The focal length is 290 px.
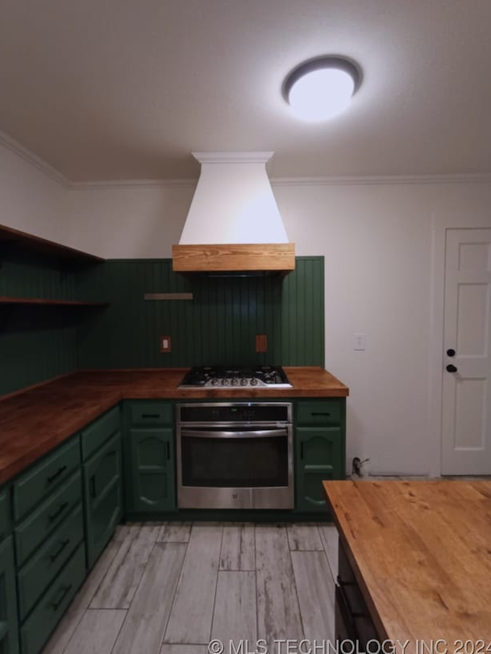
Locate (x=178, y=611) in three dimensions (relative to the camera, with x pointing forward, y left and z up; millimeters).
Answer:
(1393, 314, -1334)

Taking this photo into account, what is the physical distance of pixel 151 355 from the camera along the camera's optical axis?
252cm

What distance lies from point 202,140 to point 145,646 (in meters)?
2.62

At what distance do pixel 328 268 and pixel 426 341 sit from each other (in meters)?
1.02

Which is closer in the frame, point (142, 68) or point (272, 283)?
point (142, 68)

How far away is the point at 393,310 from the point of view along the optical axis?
246cm

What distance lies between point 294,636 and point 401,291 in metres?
2.28

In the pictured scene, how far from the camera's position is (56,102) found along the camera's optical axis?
1497 millimetres

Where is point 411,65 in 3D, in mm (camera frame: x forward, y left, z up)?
(1286, -727, 1146)

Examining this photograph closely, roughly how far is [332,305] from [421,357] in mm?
848

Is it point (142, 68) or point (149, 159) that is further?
point (149, 159)

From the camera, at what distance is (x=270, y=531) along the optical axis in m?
1.90

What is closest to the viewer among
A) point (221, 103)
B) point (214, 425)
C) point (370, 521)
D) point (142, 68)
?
point (370, 521)

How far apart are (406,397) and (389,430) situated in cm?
31

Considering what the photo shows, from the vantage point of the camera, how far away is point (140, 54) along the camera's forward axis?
122 cm

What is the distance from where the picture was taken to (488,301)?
2.44 metres

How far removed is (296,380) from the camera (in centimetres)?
210

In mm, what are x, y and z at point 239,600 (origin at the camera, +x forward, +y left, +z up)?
(1447, 32, -1329)

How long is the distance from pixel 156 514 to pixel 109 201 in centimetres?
242

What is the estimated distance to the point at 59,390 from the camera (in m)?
1.96

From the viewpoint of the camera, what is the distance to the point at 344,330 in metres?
2.48

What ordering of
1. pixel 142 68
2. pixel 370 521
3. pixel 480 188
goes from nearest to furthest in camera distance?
pixel 370 521 → pixel 142 68 → pixel 480 188
